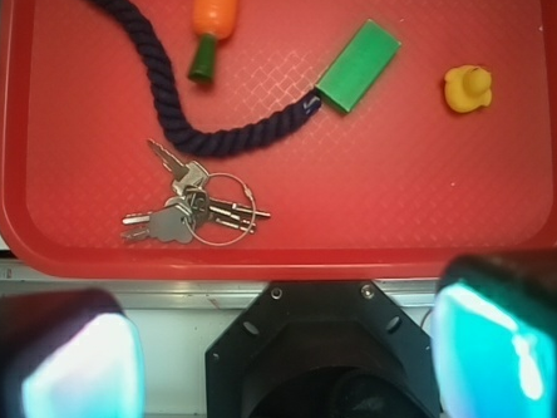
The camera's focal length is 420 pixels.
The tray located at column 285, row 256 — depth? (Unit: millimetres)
273
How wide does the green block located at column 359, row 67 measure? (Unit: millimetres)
30
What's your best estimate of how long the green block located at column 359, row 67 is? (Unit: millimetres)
62
